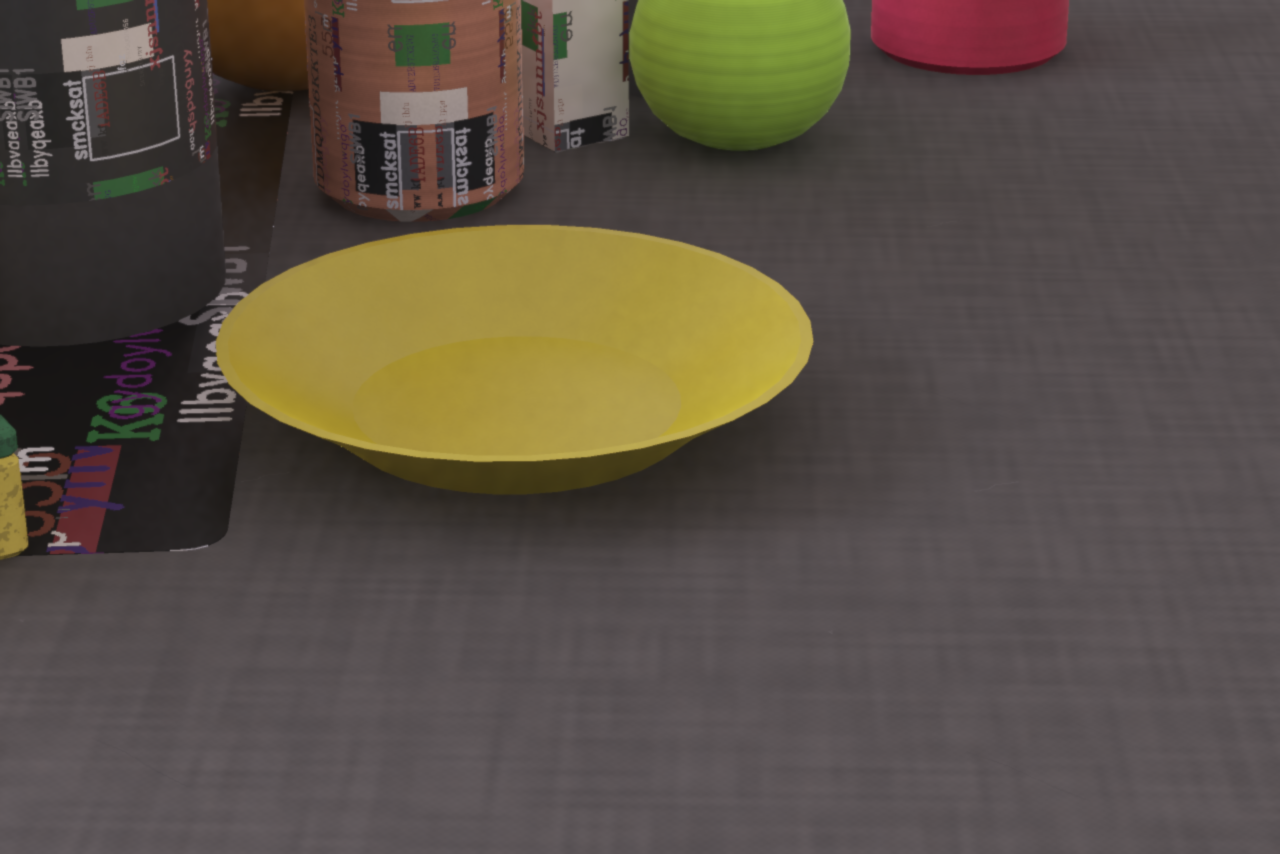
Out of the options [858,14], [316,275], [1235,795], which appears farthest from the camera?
[858,14]

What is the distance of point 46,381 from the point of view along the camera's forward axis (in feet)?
2.29

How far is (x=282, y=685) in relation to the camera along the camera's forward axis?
56.1 centimetres

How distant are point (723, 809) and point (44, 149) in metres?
0.28

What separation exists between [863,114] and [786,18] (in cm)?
7.9

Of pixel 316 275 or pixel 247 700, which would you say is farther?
pixel 316 275

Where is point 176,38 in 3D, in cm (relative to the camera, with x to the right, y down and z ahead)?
(-12.2, -10.2, 70.9)

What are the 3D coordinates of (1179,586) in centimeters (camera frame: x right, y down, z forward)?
(12.0, 3.5, 59.9)

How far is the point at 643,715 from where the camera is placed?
1.805 ft

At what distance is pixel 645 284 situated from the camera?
720 millimetres

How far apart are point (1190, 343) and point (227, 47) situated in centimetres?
34.0

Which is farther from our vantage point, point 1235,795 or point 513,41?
point 513,41

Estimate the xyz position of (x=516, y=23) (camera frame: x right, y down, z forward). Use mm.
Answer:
(-36, -119, 798)

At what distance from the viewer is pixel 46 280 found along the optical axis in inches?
28.04

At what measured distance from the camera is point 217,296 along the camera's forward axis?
0.75m

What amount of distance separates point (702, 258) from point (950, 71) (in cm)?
24.6

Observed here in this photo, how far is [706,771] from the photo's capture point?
1.743ft

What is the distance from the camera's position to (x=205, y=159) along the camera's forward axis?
28.87 inches

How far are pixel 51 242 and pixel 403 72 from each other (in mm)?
124

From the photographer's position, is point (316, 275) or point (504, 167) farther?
point (504, 167)

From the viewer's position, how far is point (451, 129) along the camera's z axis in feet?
2.59

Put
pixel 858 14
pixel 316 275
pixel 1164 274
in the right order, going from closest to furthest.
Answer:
1. pixel 316 275
2. pixel 1164 274
3. pixel 858 14

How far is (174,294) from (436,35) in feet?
0.36
